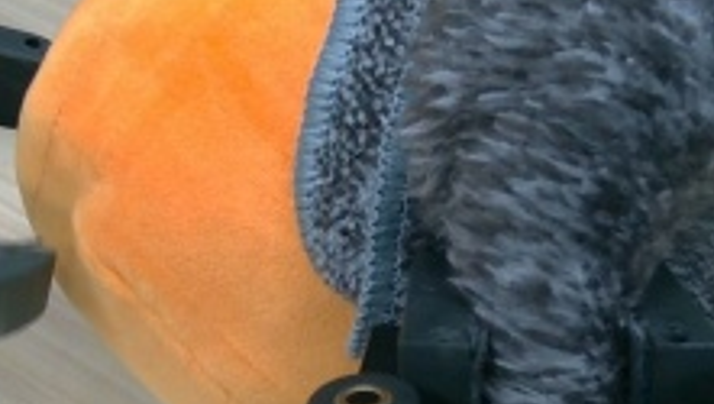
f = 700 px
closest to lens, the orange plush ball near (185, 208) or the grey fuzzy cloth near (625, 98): grey fuzzy cloth
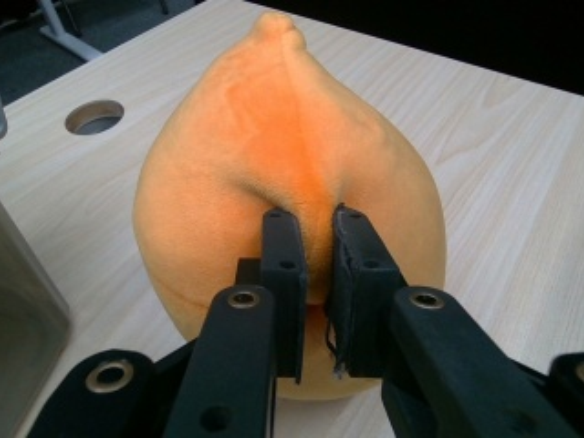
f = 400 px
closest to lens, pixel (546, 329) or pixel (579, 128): pixel (546, 329)
